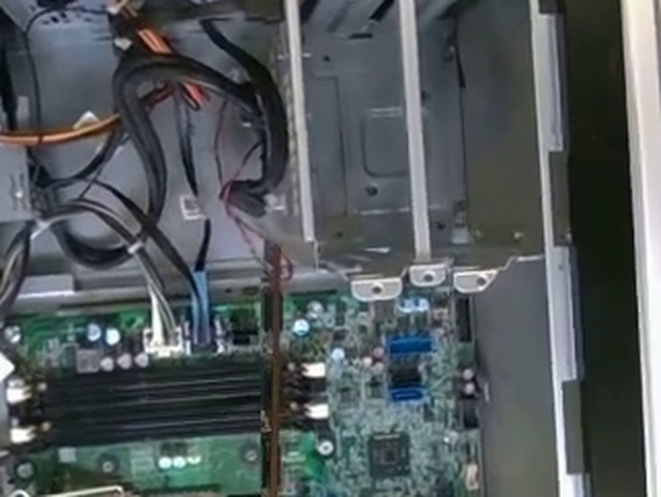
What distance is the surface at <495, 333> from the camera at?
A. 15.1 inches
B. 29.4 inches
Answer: A
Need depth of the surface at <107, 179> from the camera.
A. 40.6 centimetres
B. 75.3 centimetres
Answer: A
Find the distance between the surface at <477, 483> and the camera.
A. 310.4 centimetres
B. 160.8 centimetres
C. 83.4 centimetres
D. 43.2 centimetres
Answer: D
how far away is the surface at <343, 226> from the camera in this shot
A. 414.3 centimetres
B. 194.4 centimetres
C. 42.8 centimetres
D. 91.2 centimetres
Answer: C
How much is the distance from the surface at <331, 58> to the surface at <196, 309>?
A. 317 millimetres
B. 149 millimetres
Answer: B
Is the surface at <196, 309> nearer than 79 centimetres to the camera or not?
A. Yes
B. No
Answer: A
